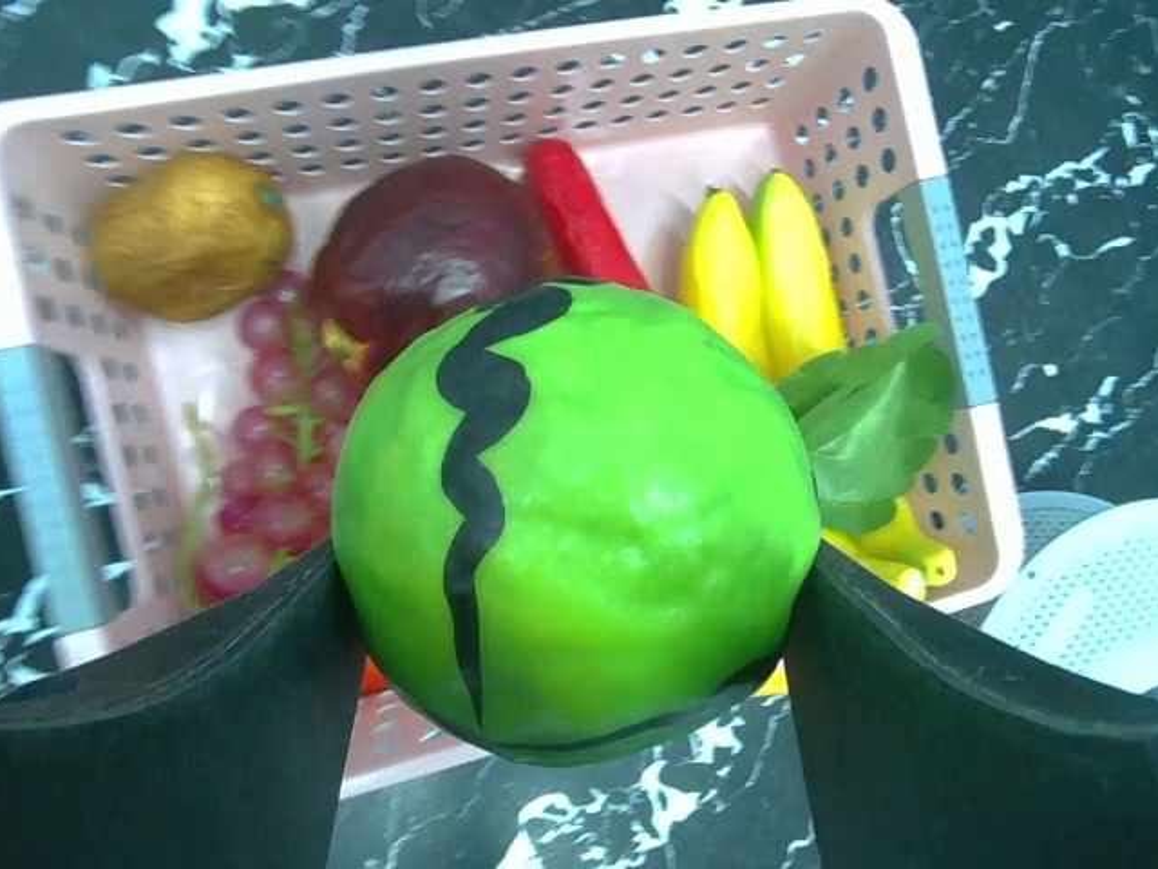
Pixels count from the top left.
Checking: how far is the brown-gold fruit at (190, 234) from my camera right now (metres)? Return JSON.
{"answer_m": 0.236}
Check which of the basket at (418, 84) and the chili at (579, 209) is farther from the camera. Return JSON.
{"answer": "chili"}
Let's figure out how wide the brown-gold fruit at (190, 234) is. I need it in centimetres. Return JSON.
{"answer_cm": 6.3}
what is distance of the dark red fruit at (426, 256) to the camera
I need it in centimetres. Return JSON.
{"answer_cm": 24.0}
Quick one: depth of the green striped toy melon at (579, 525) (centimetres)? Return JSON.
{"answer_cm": 9.9}
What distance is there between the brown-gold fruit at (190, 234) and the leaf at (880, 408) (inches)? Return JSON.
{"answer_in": 8.9}
